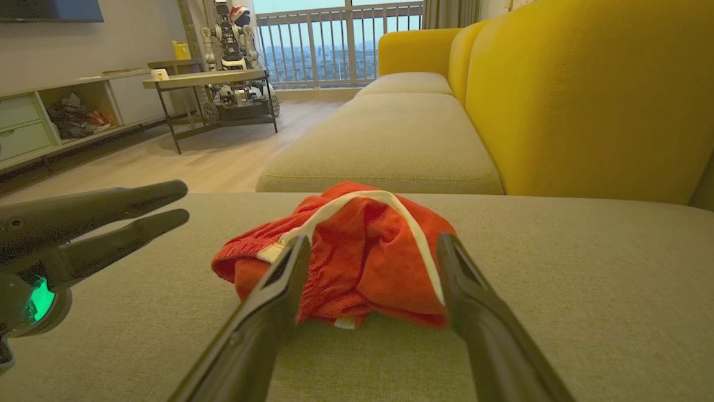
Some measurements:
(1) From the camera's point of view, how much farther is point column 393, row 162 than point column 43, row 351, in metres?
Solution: 0.45
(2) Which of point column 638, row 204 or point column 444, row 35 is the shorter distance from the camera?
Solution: point column 638, row 204
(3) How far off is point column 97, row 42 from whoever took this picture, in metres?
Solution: 2.53
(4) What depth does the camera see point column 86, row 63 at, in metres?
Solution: 2.46
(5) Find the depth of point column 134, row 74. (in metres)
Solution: 2.47
